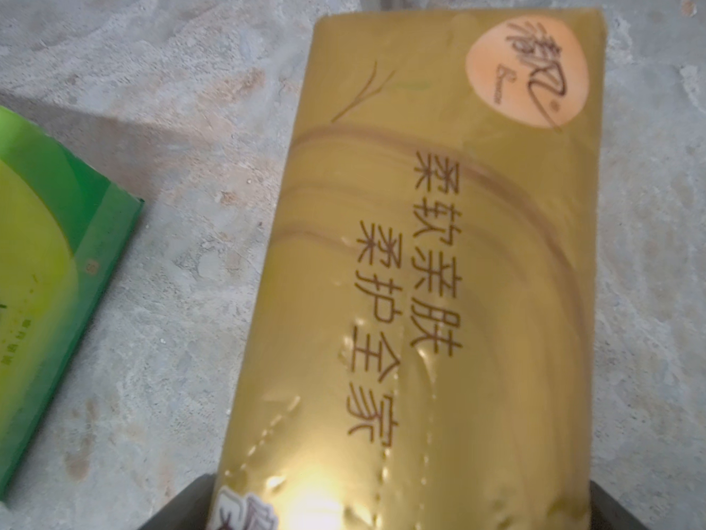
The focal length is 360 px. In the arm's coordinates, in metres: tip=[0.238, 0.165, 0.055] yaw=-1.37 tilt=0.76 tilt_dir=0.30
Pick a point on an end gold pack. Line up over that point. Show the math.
End gold pack: pixel (406, 454)
Spot straight below the gripper: (396, 490)
Offset right in the picture: about 0.005 m
Offset up in the picture: about 0.012 m
Picture right, in the arm's axes = (cos(yaw), sin(yaw)) = (cos(-1.37), sin(-1.37)) = (0.199, -0.980)
Picture up, in the arm's axes = (-sin(yaw), cos(yaw)) = (0.980, 0.199)
Move = offset right * picture right + offset up * picture up = 0.005 * (0.199, -0.980) + 0.012 * (0.980, 0.199) = (0.013, -0.003) m
Target = tip + move = (0.238, 0.165) + (0.013, -0.003) = (0.251, 0.162) m
Distance to move = sqrt(0.013^2 + (-0.003)^2) = 0.013 m
Lined up to begin with (within 0.02 m)? 0.013 < 0.02, so yes
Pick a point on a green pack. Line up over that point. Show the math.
Green pack: pixel (17, 224)
Spot straight below the gripper: (396, 490)
Offset right in the picture: about -0.134 m
Offset up in the picture: about 0.076 m
Picture right, in the arm's axes = (cos(yaw), sin(yaw)) = (cos(-1.37), sin(-1.37)) = (0.199, -0.980)
Picture up, in the arm's axes = (-sin(yaw), cos(yaw)) = (0.980, 0.199)
Move = offset right * picture right + offset up * picture up = -0.134 * (0.199, -0.980) + 0.076 * (0.980, 0.199) = (0.048, 0.146) m
Target = tip + move = (0.238, 0.165) + (0.048, 0.146) = (0.286, 0.311) m
Distance to move = sqrt(0.048^2 + 0.146^2) = 0.154 m
Lined up to begin with (within 0.02 m)? 0.154 >= 0.02, so no
